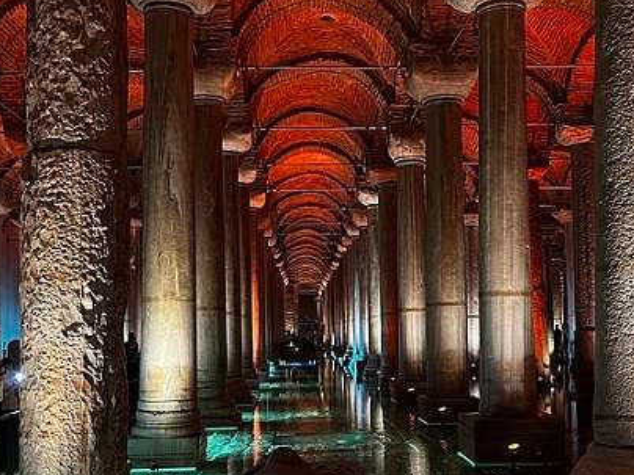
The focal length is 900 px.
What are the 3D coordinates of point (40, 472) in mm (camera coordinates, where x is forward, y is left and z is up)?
(5148, 1599, -1359)

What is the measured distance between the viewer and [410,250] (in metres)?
17.5

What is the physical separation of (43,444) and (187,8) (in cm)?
695

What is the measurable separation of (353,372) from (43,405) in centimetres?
2569

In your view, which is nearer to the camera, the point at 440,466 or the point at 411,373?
the point at 440,466

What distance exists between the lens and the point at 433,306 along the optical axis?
1379 cm

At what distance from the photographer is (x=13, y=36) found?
53.8 feet

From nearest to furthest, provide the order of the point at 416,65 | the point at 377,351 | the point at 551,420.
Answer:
the point at 551,420, the point at 416,65, the point at 377,351

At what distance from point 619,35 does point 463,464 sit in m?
5.53

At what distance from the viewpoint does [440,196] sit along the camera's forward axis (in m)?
13.3

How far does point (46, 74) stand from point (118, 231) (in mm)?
1035

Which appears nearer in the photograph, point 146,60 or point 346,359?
point 146,60

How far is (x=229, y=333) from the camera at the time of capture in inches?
726

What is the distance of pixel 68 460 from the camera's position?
5.14 m

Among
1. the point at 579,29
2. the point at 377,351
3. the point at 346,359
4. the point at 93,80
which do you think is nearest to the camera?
the point at 93,80

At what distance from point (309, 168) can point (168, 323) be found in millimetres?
25268

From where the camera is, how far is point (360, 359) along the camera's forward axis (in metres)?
31.9

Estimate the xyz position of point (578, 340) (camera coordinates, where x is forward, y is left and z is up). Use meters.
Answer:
(18.58, -5.40, -2.14)

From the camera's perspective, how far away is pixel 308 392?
870 inches

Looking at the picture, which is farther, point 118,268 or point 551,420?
point 551,420

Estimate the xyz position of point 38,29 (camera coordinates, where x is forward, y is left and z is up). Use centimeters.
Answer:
(553, 170, 127)

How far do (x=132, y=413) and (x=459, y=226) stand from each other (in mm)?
6032

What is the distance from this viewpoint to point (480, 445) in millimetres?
9773
